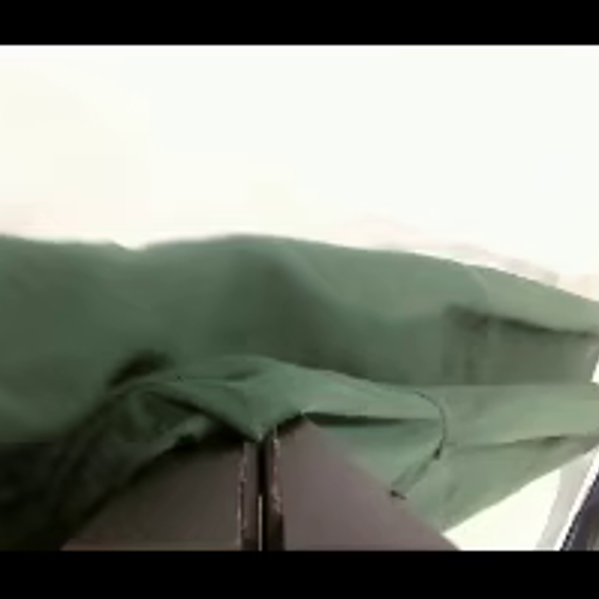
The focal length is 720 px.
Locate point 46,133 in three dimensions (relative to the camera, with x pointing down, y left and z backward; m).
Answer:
(-0.038, 0.058, -0.164)

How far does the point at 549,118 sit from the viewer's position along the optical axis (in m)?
0.379

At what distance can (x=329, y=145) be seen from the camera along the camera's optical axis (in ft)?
0.807

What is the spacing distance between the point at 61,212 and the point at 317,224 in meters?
0.104

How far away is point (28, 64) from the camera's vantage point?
15.5 cm

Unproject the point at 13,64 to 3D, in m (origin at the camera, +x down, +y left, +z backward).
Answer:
(-0.050, 0.061, -0.153)

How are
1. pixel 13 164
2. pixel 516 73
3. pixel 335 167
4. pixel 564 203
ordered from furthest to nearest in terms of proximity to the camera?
pixel 564 203
pixel 516 73
pixel 335 167
pixel 13 164

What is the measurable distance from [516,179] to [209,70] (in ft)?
0.734

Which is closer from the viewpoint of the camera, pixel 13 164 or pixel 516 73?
pixel 13 164

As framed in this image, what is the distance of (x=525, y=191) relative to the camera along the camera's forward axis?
1.277ft

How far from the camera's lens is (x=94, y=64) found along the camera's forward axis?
0.167 metres

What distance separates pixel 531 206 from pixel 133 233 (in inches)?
10.71

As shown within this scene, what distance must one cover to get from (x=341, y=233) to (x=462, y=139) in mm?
84

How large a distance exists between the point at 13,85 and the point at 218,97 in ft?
0.202

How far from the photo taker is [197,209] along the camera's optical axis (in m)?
0.208

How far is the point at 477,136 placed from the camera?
0.326 m

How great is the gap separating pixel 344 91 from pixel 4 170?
0.123 m

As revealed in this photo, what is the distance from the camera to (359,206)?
0.272 m

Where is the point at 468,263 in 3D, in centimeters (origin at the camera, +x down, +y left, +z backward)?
(-1.8, -8.3, -36.2)

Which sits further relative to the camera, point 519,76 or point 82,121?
point 519,76

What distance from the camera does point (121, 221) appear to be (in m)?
0.188

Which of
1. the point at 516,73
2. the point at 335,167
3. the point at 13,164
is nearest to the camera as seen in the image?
the point at 13,164

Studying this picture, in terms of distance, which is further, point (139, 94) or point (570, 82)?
point (570, 82)
